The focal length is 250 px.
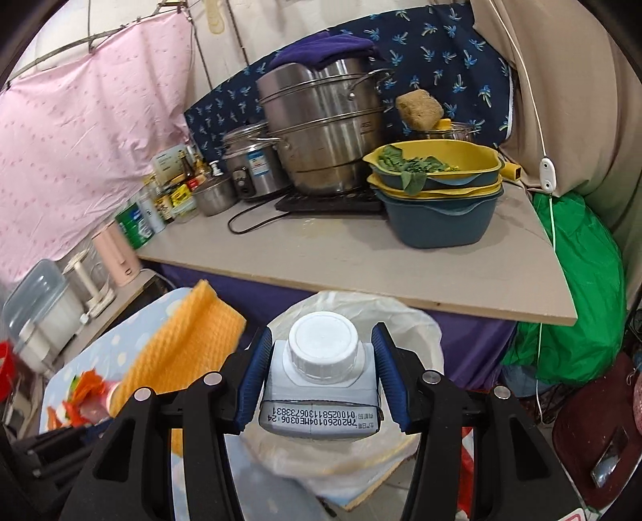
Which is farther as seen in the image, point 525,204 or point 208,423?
point 525,204

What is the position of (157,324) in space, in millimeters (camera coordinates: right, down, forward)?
(-359, 119, 445)

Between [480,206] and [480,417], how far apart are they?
319 mm

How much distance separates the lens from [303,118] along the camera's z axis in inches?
16.83

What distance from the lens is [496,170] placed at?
0.261m

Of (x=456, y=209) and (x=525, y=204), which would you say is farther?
(x=525, y=204)

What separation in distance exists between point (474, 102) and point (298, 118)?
0.453 m

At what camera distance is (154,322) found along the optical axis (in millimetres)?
451

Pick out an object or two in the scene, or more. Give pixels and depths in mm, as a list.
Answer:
- bin [421, 333]: 273 mm
- counter [361, 257]: 408 mm
- white screw cap [323, 347]: 95 mm
- carton [321, 389]: 92 mm
- rice cooker [249, 164]: 695 mm

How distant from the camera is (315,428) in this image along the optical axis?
0.083 m

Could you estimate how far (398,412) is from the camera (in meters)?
0.072

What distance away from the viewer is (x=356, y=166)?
49.5 centimetres

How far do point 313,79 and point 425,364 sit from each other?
495 millimetres

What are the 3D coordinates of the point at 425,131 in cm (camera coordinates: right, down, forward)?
(22.5, -30.3, 45.1)

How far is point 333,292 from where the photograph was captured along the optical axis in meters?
0.358

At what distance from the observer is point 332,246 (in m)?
0.456

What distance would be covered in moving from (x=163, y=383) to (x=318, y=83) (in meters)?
0.499
